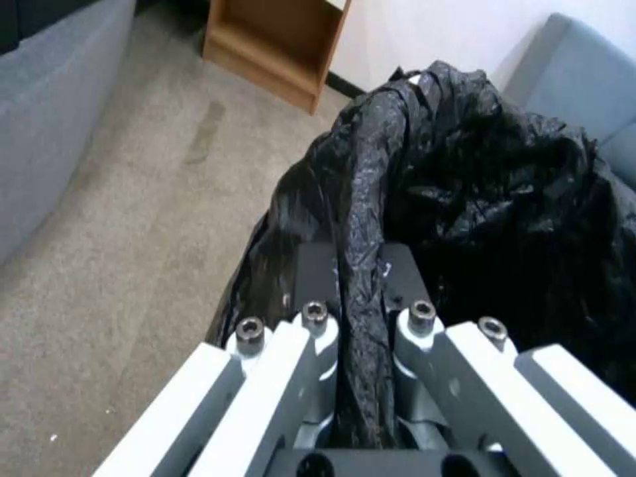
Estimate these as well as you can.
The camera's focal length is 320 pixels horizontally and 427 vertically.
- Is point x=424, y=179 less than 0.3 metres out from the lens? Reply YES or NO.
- YES
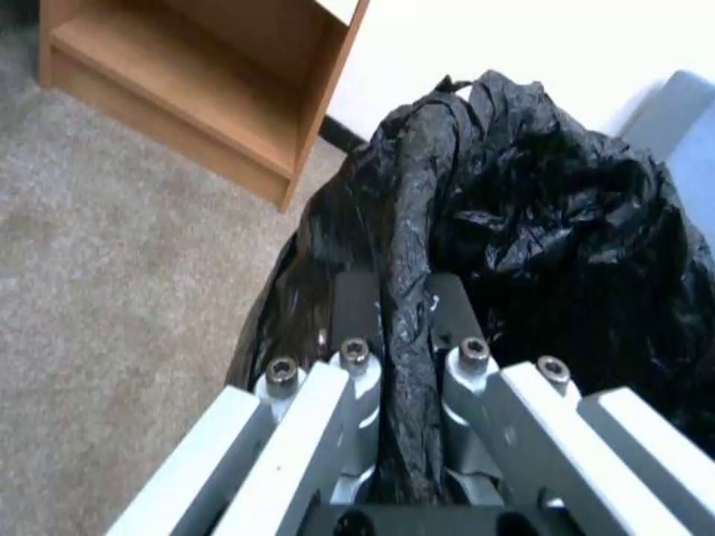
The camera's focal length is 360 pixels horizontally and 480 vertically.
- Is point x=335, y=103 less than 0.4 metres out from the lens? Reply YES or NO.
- NO
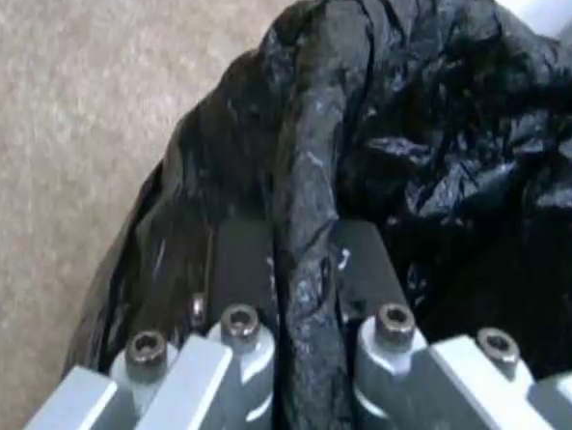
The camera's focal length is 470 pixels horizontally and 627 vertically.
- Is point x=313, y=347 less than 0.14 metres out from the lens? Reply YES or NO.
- YES
